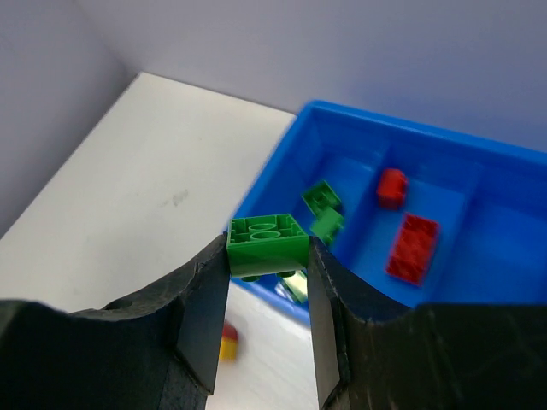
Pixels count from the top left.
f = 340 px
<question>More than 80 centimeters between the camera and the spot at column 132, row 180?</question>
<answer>no</answer>
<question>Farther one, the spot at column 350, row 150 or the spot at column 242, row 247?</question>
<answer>the spot at column 350, row 150</answer>
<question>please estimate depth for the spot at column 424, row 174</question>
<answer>34.4 centimeters</answer>
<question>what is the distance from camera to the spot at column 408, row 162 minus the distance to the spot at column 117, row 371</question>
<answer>28.6 centimeters</answer>
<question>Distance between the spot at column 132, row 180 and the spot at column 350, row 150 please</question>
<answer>31.6 centimeters</answer>
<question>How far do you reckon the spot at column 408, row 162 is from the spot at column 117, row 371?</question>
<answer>33.4 centimeters</answer>
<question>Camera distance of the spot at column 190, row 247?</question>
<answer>40.8 centimeters</answer>
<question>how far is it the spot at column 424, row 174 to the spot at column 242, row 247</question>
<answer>26.8 centimeters</answer>
